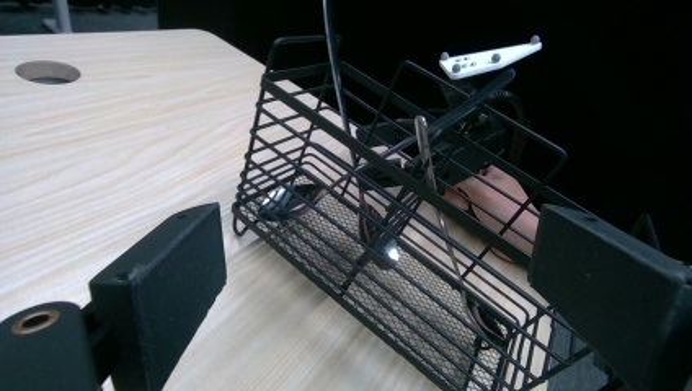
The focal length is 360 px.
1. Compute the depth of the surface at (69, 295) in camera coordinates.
approx. 0.199 m
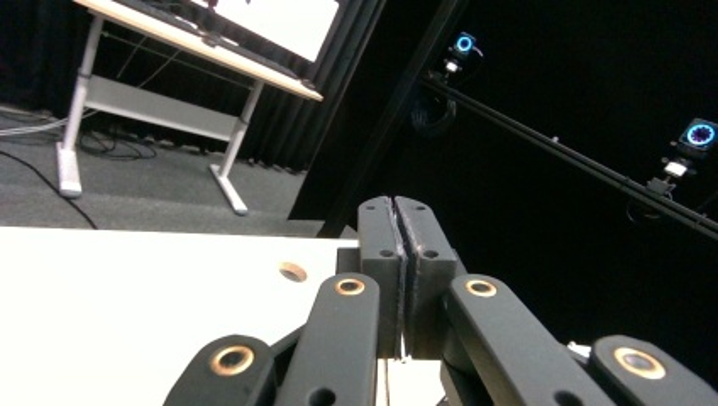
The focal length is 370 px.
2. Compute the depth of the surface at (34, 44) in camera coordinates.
approx. 1.678 m
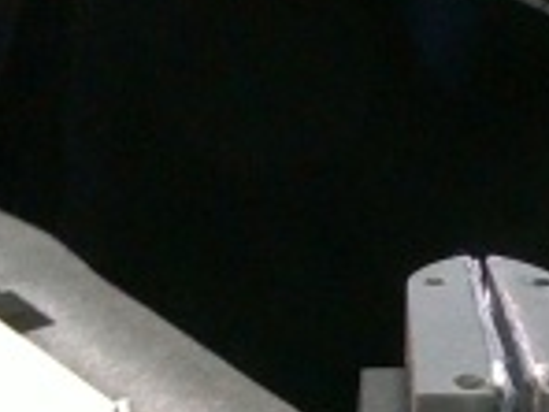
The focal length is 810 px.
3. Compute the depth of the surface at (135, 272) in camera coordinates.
approx. 1.677 m
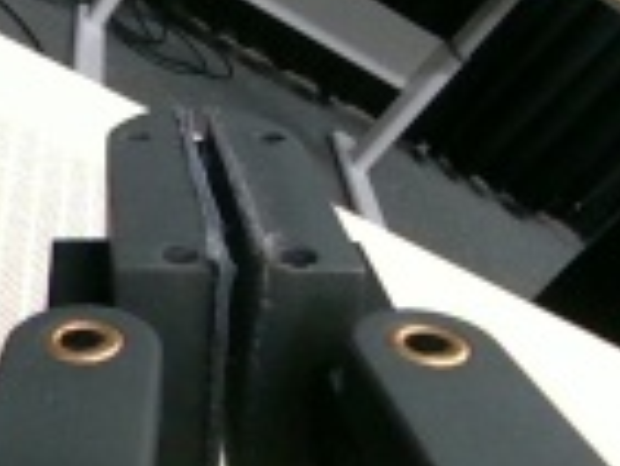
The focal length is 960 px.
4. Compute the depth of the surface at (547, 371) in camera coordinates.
approx. 0.575 m
